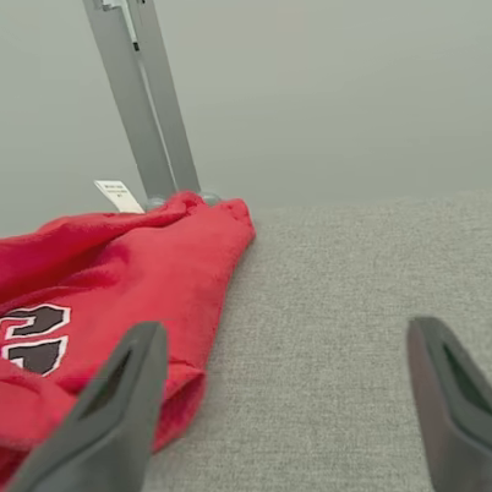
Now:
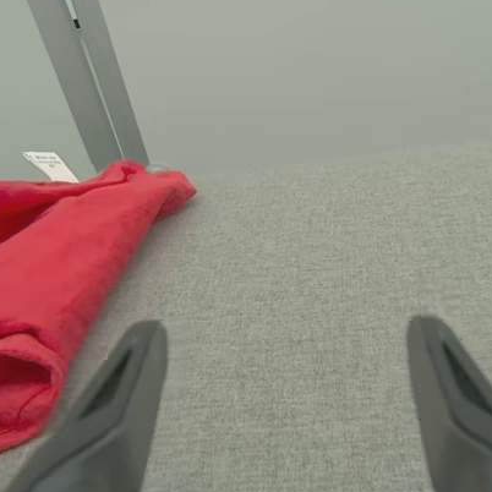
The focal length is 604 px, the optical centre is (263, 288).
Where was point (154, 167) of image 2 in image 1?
[213, 198]
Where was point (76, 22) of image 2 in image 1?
[136, 45]
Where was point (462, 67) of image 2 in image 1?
out of view
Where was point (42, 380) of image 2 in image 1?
hidden
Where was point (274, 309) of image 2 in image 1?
[344, 353]
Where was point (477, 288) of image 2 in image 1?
out of view
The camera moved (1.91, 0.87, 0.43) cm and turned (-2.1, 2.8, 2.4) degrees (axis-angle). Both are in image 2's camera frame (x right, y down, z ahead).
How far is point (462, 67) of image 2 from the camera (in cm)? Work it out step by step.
Match in image 1: out of view, so can't triangulate
Estimated depth ≈ 66.2 cm
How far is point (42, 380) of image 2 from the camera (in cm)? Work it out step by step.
Match in image 1: hidden, so can't triangulate
Estimated depth ≈ 22.9 cm
